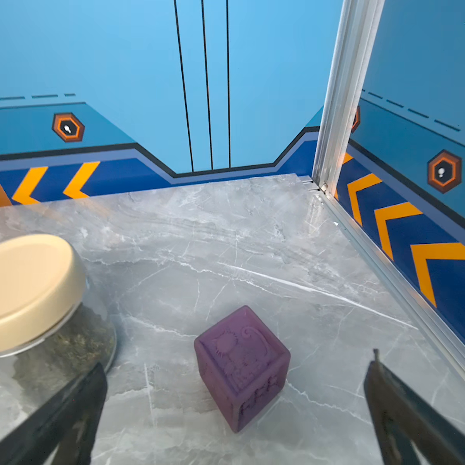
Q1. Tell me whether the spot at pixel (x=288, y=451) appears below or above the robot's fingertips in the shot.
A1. In the shot, the spot at pixel (x=288, y=451) is below the robot's fingertips.

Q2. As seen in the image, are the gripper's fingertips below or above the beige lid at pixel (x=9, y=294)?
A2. In the image, the gripper's fingertips are below the beige lid at pixel (x=9, y=294).

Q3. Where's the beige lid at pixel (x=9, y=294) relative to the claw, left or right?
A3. Left, no doubt.

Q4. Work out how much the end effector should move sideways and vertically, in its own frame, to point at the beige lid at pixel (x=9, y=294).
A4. It's 146 mm to the left and 23 mm down in the gripper's frame.

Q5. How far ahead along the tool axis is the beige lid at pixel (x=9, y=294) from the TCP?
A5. Still 67 mm.

